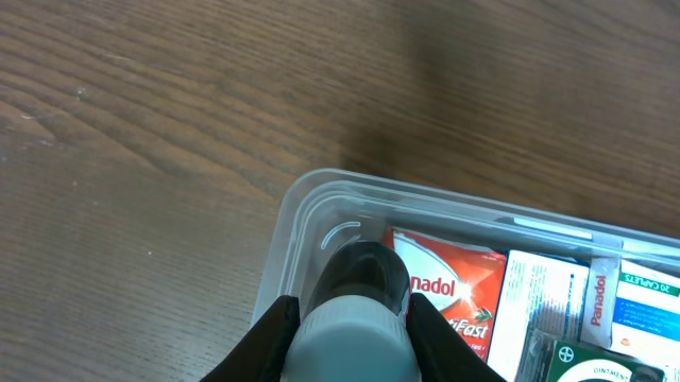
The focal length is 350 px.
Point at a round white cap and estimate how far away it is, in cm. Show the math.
Pixel: (351, 346)
Opposite edges: (294, 338), (408, 338)
Apparent span = 408 - 294 = 114 px
Physical span ~ 2.3 cm
Distance from the camera = focal length * physical span / apparent span = 350 * 2.3 / 114 = 7.1 cm
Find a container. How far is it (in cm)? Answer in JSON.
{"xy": [334, 200], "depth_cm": 14.8}
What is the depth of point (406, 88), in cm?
25.4
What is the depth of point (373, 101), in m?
0.25
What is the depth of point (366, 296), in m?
0.08
